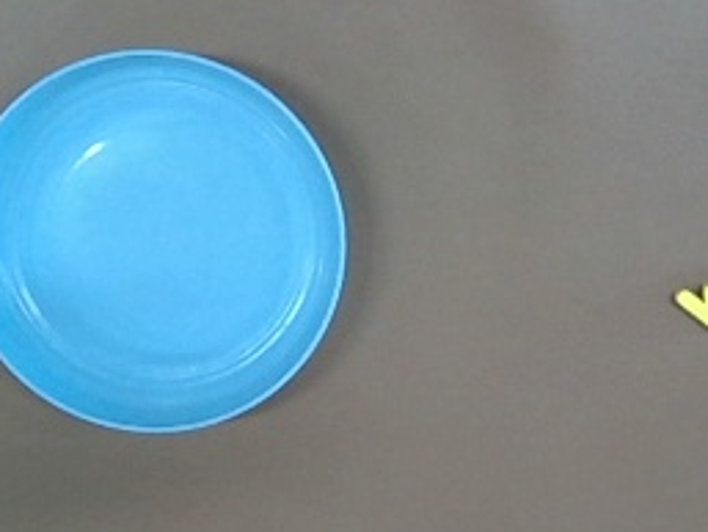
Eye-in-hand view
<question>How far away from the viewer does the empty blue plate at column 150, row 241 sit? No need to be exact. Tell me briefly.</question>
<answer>I'd estimate 575 mm.</answer>
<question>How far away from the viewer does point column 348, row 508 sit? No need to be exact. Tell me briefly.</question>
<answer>I'd estimate 601 mm.</answer>
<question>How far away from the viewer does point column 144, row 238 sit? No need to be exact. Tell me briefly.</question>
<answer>I'd estimate 575 mm.</answer>
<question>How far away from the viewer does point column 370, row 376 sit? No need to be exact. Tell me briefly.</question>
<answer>I'd estimate 588 mm.</answer>
